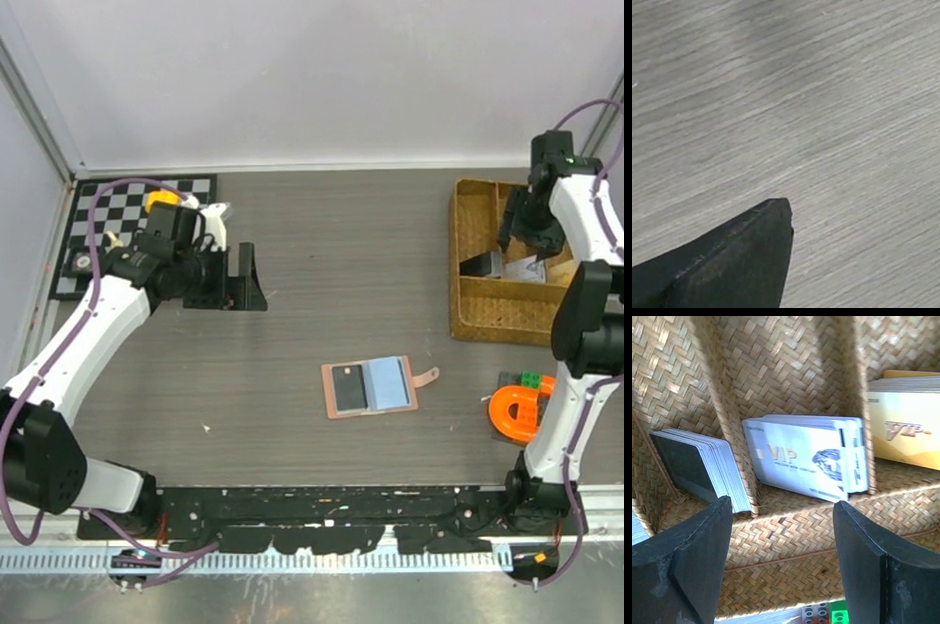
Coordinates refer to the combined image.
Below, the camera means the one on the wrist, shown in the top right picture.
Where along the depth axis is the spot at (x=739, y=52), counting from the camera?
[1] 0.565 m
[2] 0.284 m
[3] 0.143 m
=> 2
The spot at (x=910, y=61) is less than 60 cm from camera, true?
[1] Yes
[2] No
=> 1
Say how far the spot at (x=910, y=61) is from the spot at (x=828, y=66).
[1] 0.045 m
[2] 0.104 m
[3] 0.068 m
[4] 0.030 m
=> 1
